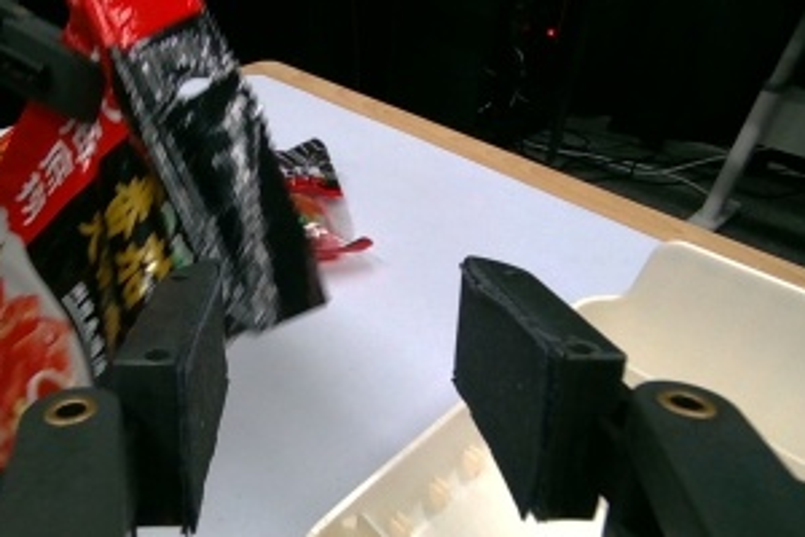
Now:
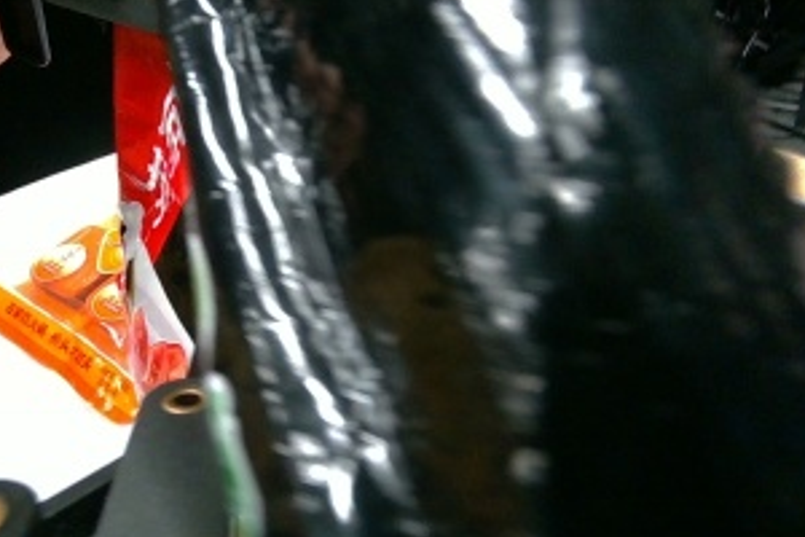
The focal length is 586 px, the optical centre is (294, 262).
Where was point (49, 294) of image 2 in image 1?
out of view
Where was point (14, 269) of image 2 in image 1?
out of view
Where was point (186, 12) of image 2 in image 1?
moved
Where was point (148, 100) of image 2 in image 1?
moved
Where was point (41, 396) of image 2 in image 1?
out of view
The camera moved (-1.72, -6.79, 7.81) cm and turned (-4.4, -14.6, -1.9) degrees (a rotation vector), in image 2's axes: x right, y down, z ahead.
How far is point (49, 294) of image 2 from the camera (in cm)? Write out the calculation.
Same point in image 1: out of view, so can't triangulate
Depth by eye ≈ 38.2 cm
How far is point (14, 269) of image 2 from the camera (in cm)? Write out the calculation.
Same point in image 1: out of view, so can't triangulate
Depth by eye ≈ 43.2 cm
